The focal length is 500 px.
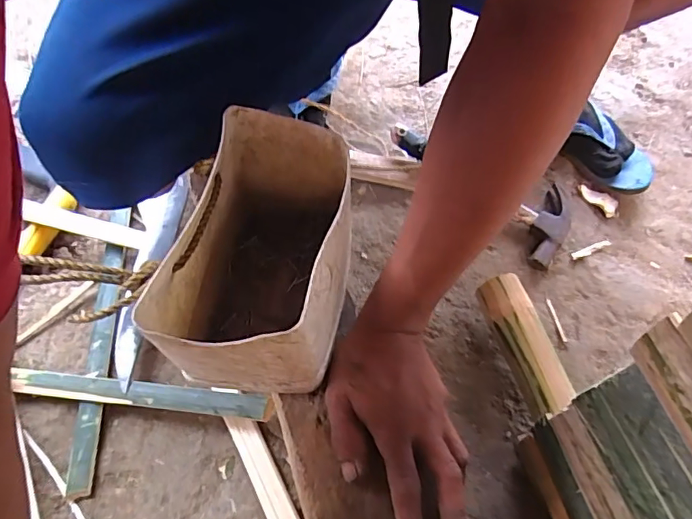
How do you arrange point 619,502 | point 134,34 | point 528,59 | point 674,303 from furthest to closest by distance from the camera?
point 674,303, point 134,34, point 619,502, point 528,59

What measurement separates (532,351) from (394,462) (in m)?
0.205

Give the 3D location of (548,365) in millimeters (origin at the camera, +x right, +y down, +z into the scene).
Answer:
(191, 100, 462)

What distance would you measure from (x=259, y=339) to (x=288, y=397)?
11.1 cm

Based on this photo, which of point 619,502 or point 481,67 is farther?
point 619,502

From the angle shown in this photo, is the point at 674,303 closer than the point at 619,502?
No

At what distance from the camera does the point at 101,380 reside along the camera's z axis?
0.497 metres

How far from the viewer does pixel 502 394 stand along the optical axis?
0.519 metres

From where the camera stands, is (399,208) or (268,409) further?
(399,208)

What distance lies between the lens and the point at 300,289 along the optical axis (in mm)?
437

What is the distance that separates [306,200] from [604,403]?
29.6 centimetres

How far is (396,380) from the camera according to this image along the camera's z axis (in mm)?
364

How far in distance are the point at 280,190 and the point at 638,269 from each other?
17.90 inches

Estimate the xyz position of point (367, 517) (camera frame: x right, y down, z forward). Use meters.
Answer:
(0.015, 0.177, 0.342)

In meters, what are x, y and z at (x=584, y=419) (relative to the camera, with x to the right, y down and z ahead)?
(0.157, 0.105, 0.321)

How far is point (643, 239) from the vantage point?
2.092ft

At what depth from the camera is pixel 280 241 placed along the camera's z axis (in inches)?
18.50

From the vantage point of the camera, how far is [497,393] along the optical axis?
1.703ft

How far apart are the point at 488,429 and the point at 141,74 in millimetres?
438

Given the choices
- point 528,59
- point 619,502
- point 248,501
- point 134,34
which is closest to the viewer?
point 528,59

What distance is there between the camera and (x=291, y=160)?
0.438 m

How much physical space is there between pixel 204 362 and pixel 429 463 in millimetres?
166

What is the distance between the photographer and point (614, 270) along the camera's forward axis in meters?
0.598
